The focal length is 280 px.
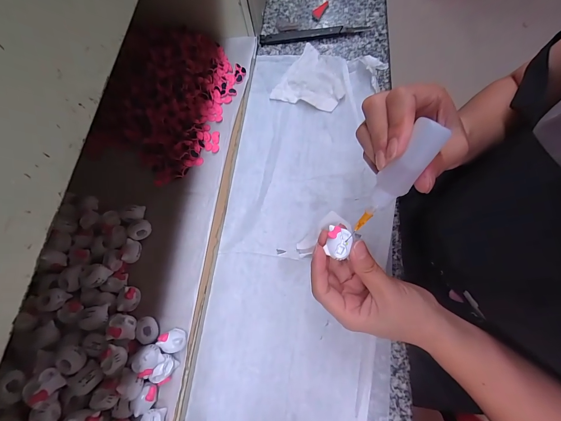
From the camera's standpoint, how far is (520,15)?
1.41m

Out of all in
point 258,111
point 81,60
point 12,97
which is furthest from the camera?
point 258,111

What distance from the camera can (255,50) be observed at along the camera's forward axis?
0.41 m

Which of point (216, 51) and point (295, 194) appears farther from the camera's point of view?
point (216, 51)

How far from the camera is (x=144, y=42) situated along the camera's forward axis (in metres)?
0.38

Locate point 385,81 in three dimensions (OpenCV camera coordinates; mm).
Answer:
(146, -178, 382)

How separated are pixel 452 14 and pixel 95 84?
1.95m

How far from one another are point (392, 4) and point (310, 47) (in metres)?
1.45

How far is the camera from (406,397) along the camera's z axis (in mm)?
264

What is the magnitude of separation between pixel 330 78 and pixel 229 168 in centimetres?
18.5

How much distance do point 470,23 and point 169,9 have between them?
1.73m

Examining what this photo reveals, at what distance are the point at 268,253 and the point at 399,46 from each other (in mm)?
1636

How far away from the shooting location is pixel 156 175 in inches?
13.85

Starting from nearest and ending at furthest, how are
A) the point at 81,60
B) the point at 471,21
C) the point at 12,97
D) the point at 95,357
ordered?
the point at 12,97 < the point at 81,60 < the point at 95,357 < the point at 471,21

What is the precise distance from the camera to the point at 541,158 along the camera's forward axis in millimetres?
223

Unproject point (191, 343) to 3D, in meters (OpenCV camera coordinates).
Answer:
(-0.092, 0.136, 0.283)

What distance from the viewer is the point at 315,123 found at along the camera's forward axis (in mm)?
367

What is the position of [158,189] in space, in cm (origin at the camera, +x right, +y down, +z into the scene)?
(-15.3, -2.6, 34.6)

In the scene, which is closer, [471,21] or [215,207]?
[215,207]

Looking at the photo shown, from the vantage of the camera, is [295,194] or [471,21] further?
[471,21]

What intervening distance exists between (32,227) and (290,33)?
0.43 m

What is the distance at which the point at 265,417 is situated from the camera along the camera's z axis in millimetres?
265

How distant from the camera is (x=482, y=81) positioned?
1.51m
